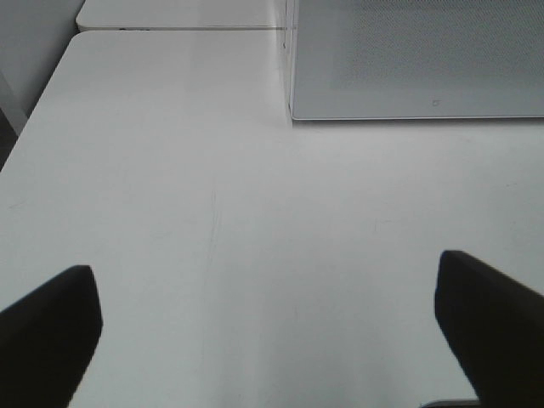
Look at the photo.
lateral correction for the microwave @ (361, 59):
right
forward TCP travel left to the microwave @ (361, 59):
39.3 cm
